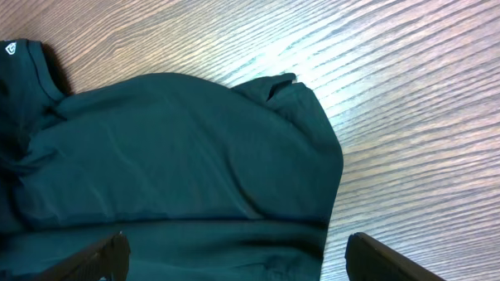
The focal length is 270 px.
How far away is the small white tag from the hand's fingertips in centimeters?
40.4 cm
How far must I translate sideways so my jaws align with the dark fabric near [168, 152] in centimeters?
left by 8.1 cm
What's the camera depth reading for the dark fabric in centimeters?
31.3 cm
